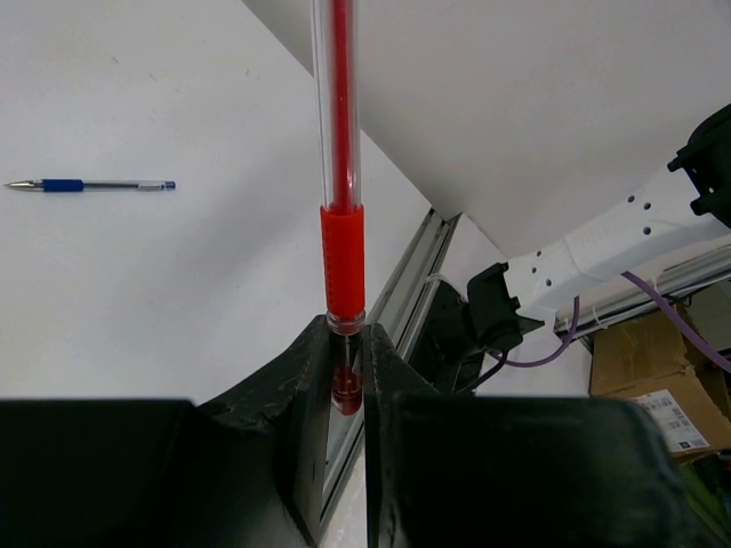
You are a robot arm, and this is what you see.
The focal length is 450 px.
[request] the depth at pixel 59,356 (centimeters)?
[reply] 32.4 cm
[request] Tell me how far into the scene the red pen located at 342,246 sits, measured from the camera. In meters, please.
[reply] 0.112 m
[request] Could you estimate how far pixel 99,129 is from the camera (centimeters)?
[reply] 43.0 cm
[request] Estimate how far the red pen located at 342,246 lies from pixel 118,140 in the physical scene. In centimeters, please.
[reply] 42.3 cm
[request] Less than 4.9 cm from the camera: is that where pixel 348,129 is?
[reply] Nope
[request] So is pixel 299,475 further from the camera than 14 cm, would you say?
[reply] Nope
